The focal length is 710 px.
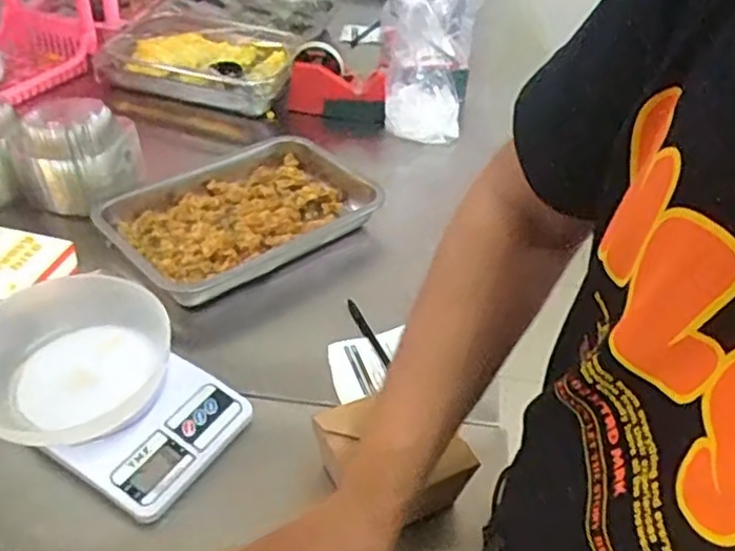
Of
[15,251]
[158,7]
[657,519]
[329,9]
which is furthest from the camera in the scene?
[329,9]

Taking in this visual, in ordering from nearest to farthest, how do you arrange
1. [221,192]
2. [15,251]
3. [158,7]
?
[15,251] → [221,192] → [158,7]

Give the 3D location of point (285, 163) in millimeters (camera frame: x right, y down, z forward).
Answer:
(-109, -149, 944)

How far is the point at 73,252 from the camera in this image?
2.646 feet

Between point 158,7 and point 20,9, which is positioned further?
point 158,7

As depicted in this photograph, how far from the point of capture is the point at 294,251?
2.636 ft

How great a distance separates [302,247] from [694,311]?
61.0 cm

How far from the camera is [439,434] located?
459 millimetres

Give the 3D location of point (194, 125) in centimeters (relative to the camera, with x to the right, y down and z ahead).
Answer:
(-25.5, -22.1, 104.7)

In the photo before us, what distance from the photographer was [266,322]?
0.821 metres

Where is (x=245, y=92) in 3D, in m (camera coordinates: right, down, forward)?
(-0.181, -0.272, 1.054)

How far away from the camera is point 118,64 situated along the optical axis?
1.047m

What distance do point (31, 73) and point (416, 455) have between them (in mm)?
908

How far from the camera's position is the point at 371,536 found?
43.8 centimetres

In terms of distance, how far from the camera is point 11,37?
1.098 meters

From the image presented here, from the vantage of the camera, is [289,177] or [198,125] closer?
[289,177]

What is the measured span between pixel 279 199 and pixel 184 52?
1.291 ft

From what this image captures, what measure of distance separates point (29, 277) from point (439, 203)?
571mm

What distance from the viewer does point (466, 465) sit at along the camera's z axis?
563 millimetres

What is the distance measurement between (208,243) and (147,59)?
0.423 metres

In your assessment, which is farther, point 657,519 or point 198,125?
point 198,125

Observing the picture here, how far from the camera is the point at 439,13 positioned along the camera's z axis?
1.136 meters

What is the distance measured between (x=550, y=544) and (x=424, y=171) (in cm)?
61.9
